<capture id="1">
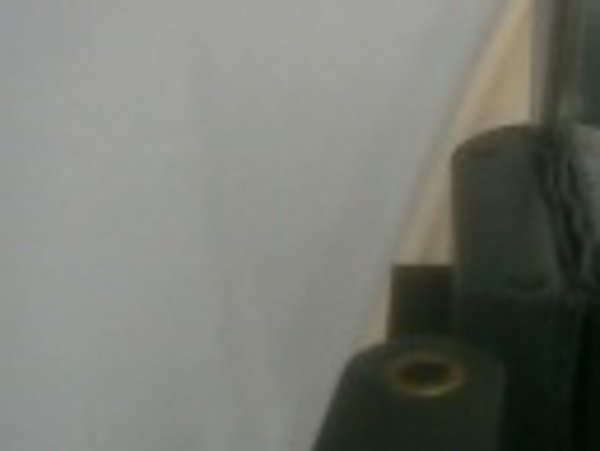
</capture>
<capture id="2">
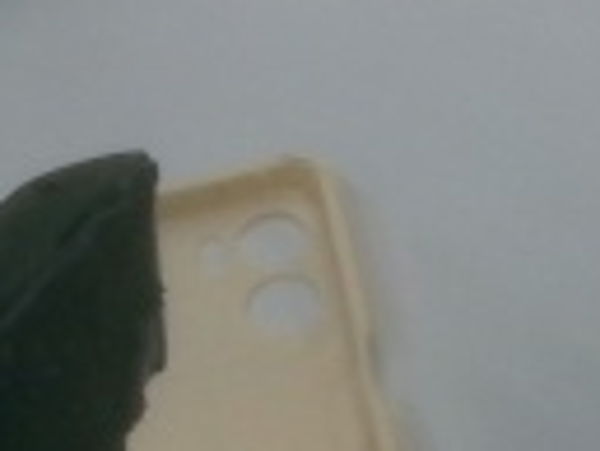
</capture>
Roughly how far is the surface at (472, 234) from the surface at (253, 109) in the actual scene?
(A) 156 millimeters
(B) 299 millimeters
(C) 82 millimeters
C
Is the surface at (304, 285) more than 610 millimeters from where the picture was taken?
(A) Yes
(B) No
B
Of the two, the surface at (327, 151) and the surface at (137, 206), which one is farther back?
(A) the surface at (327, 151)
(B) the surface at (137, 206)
A
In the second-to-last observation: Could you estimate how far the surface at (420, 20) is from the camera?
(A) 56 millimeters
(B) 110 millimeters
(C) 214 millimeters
C
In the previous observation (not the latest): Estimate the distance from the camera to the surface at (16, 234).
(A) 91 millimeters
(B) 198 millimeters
B
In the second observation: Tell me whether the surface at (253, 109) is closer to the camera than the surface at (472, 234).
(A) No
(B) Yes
A
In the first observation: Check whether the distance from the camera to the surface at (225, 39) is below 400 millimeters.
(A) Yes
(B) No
A
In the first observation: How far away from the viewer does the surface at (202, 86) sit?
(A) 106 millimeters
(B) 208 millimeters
B
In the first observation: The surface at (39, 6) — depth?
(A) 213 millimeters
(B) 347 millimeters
A
